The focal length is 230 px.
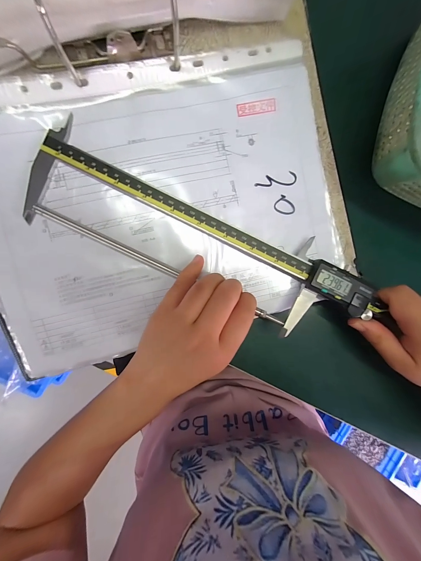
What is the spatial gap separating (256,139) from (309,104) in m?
0.06

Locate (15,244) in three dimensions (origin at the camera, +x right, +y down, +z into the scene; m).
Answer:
(-0.163, -0.030, 0.191)

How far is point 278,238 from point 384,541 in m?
0.23

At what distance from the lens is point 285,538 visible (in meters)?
0.16

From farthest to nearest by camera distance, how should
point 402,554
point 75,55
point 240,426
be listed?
1. point 240,426
2. point 75,55
3. point 402,554

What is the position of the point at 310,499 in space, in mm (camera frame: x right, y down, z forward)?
(77, 169, 175)

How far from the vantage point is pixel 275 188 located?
0.699 ft

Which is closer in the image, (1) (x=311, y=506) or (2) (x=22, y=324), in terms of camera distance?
(1) (x=311, y=506)

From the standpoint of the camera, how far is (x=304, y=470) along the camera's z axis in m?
0.19

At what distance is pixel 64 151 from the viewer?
0.616 feet

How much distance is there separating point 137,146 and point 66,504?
0.33 m

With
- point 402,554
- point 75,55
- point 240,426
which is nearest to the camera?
point 402,554

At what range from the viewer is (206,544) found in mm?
156

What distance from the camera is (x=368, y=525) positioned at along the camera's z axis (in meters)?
0.16

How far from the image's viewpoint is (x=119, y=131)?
19.5 centimetres

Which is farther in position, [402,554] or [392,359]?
[392,359]

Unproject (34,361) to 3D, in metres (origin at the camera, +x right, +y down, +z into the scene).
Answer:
(-0.157, 0.073, 0.204)

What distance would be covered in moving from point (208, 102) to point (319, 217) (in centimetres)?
14.4

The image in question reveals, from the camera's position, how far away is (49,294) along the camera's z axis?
7.74 inches

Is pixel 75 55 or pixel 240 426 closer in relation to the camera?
pixel 75 55

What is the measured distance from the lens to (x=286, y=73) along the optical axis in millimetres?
200

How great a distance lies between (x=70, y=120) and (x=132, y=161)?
0.194ft

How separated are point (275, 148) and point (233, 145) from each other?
40mm
